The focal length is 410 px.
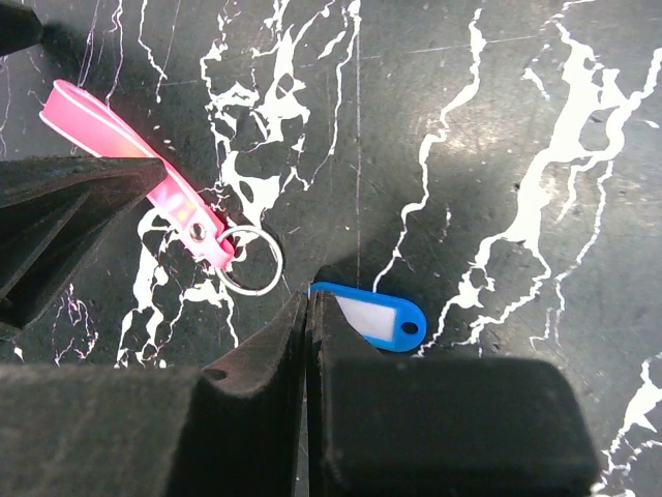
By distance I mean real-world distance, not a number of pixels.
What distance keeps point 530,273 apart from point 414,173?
52 mm

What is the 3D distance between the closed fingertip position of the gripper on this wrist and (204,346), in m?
0.065

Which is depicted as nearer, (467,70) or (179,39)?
(467,70)

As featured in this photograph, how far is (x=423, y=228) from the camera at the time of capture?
0.145m

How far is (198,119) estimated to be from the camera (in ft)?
0.545

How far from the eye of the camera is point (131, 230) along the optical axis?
7.30 inches

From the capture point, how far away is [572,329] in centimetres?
13.5

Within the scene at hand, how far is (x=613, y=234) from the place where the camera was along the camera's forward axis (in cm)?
12.7

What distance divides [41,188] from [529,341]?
0.525 feet

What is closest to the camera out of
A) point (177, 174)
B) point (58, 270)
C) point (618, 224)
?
point (618, 224)

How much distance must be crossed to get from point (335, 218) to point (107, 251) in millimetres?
115

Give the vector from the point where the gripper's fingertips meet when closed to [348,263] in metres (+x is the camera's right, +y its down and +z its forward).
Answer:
(0.014, -0.013, 0.006)

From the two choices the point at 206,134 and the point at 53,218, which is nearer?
the point at 53,218

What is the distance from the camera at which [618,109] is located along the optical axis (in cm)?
12.2

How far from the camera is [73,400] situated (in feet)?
0.104

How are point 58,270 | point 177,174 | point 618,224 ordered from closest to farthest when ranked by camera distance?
point 618,224 → point 58,270 → point 177,174

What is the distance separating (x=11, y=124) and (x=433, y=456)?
0.249 metres

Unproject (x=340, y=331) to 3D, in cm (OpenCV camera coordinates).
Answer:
(0.2, 1.9, 10.0)

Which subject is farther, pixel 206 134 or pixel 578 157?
pixel 206 134

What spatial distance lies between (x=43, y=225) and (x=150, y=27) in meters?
0.093

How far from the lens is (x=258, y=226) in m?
0.165

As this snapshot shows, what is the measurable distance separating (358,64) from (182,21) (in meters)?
0.076

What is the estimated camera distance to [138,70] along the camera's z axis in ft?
0.563

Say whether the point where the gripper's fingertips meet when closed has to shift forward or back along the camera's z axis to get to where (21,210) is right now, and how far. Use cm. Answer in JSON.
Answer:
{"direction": "back", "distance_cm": 2.9}

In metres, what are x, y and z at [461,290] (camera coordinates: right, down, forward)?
(0.046, 0.013, 0.144)

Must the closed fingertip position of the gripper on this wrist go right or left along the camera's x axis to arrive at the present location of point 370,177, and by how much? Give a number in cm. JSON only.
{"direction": "right", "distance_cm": 2.2}

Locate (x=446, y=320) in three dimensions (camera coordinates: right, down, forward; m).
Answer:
(0.042, 0.025, 0.147)
